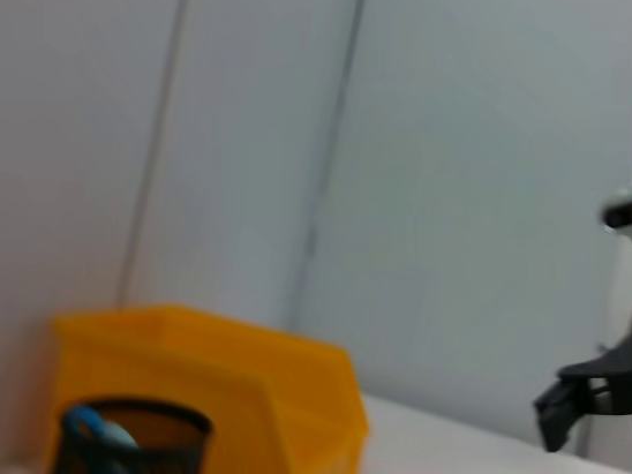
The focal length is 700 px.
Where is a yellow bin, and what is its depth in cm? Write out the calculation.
Pixel: (303, 404)
Edge pixels: (60, 356), (367, 434)
Apparent size = √((367 − 60)² + (434 − 356)²) = 317 px
Real size ≈ 24.1 cm
Distance from the camera = focal length × real size / apparent size = 700 × 24.1 / 317 = 53.2 cm
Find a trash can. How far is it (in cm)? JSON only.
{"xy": [165, 436], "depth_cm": 42.2}
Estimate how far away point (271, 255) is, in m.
0.871
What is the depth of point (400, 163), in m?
0.946
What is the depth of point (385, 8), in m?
0.976
